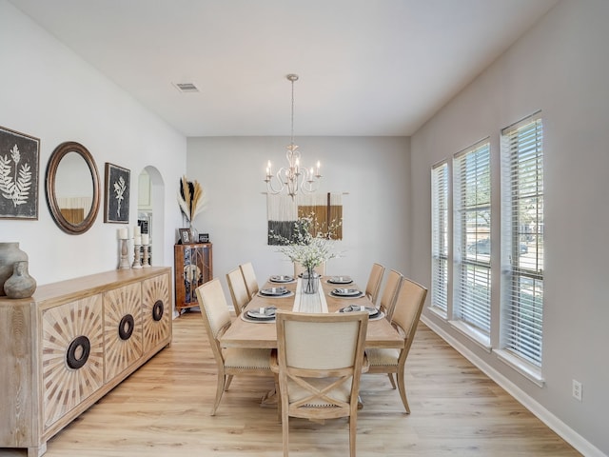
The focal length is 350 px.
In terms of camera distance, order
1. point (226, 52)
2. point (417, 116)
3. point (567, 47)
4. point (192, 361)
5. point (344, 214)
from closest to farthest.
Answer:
point (567, 47), point (226, 52), point (192, 361), point (417, 116), point (344, 214)

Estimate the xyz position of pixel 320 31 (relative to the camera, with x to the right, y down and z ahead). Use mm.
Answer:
(118, -1479, 2658)

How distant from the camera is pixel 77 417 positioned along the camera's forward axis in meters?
2.54

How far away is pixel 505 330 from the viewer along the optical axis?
306 cm

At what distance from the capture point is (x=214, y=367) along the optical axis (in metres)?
3.45

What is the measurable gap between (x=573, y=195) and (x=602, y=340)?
2.86 feet

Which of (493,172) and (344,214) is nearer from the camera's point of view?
(493,172)

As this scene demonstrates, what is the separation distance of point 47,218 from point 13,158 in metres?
0.52

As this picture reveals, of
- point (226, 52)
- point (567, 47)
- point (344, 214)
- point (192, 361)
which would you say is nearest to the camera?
point (567, 47)

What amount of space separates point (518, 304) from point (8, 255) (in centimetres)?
375

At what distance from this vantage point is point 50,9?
2422 mm

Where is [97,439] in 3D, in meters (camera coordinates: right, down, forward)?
(-1.35, 1.37, 2.30)

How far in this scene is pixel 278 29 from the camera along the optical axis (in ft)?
8.62

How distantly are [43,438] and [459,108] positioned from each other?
4.55 meters

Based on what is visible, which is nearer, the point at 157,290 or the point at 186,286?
the point at 157,290

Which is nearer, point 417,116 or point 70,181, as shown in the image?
point 70,181

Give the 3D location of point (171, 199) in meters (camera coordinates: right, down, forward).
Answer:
(-1.94, -0.42, 5.17)

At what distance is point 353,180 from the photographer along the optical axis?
18.8 feet

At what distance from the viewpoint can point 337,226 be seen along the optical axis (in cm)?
570

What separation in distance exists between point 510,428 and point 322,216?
3836 mm

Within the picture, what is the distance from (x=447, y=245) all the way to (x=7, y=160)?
429 centimetres

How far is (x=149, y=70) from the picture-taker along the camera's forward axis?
131 inches

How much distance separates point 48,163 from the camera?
275 cm
